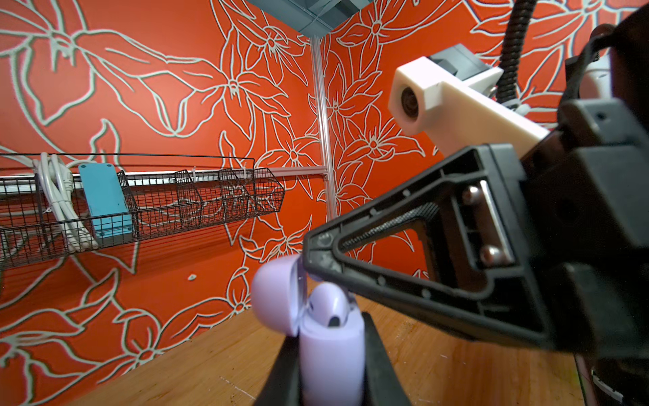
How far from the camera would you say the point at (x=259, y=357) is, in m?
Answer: Depth: 0.484 m.
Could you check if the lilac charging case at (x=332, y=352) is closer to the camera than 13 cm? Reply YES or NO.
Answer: YES
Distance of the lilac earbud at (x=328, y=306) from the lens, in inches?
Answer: 2.8 in from the camera.
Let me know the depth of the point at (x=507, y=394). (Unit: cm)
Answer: I'd estimate 34.3 cm.
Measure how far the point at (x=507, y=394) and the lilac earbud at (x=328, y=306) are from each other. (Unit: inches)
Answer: approx 18.0 in
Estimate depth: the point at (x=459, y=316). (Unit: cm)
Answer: Maybe 7.2 cm.
